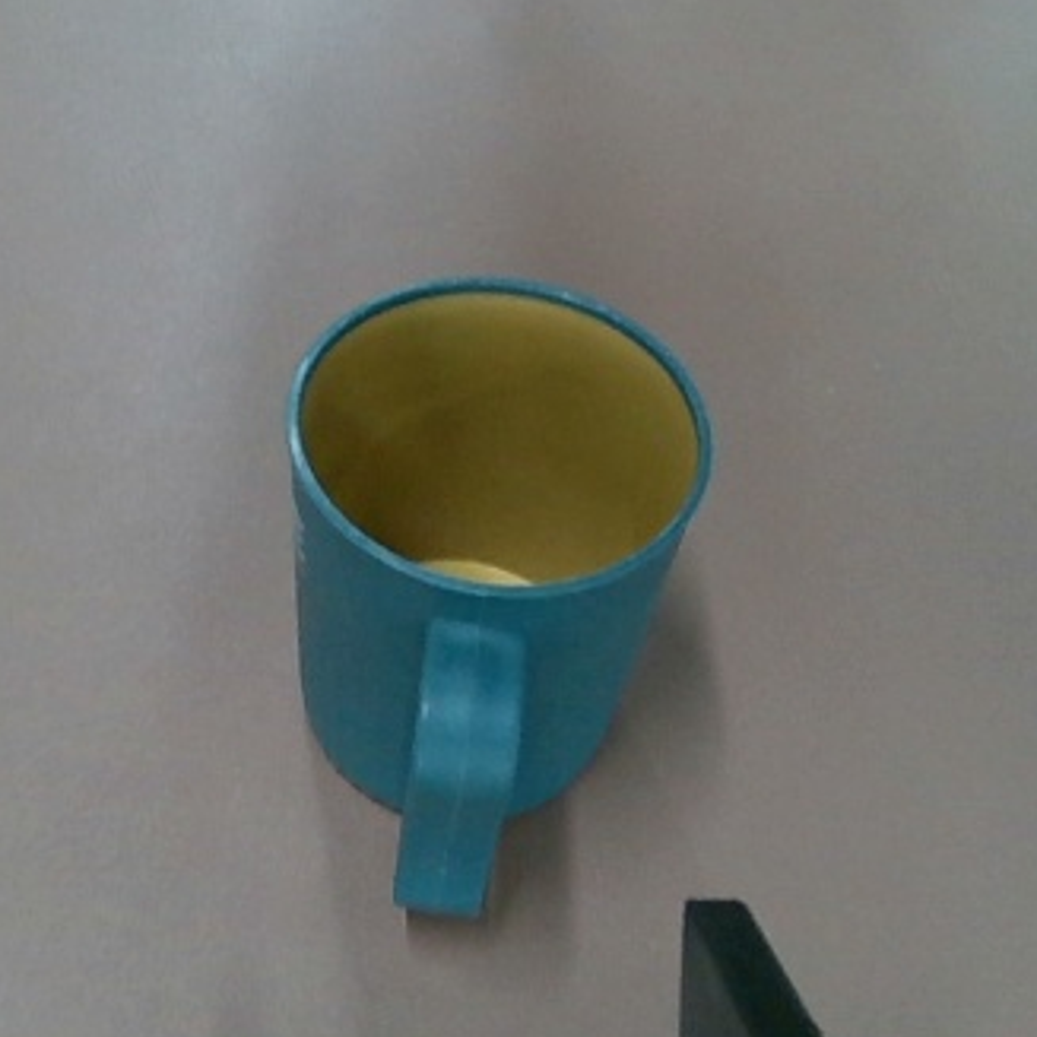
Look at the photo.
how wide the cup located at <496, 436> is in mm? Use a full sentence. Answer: The estimated width of the cup located at <496, 436> is 70 mm.
